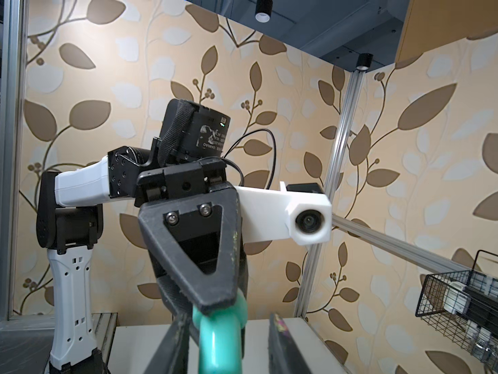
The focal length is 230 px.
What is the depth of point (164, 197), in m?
0.19
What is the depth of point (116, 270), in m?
0.77
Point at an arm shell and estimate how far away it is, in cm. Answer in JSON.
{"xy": [71, 281], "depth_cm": 42.0}
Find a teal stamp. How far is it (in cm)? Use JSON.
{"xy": [218, 351], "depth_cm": 9.3}
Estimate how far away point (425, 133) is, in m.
0.64
